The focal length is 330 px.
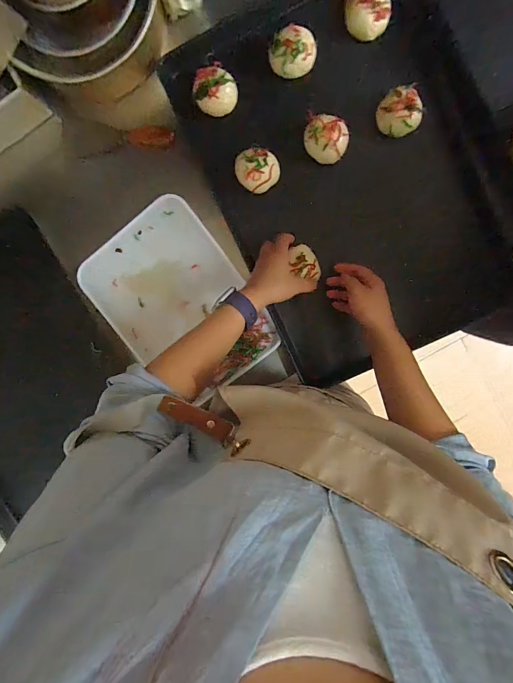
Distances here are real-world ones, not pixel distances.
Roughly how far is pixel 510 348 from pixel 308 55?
1335 mm

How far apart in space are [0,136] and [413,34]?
64.9 centimetres

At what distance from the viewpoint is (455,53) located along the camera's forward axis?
0.502 metres

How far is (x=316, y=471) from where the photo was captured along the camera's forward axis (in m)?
0.233

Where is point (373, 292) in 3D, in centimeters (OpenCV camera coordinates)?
(16.7, -7.1, 47.9)

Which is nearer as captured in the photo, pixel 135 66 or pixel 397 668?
pixel 397 668

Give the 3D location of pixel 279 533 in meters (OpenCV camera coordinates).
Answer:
(0.013, 0.111, 0.192)

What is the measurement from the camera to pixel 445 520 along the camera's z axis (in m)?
0.203

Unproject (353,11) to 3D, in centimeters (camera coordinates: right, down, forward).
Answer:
(14.4, -49.4, 50.0)

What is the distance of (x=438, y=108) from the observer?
21.54 inches

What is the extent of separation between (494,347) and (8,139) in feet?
5.310

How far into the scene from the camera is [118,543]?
0.632ft

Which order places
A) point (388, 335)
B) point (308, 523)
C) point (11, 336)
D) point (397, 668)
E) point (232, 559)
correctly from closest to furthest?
point (397, 668), point (232, 559), point (308, 523), point (388, 335), point (11, 336)

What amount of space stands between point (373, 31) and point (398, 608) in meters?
0.713

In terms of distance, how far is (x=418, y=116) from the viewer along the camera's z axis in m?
0.514

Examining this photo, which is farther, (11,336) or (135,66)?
(11,336)

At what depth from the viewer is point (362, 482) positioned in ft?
0.736

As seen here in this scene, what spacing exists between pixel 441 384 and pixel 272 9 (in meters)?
1.394

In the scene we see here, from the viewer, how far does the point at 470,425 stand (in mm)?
1432

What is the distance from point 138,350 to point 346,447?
470 millimetres

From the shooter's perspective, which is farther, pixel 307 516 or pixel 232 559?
pixel 307 516

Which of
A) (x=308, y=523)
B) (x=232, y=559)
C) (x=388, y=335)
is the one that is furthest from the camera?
(x=388, y=335)

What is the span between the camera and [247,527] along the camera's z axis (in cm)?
19.2
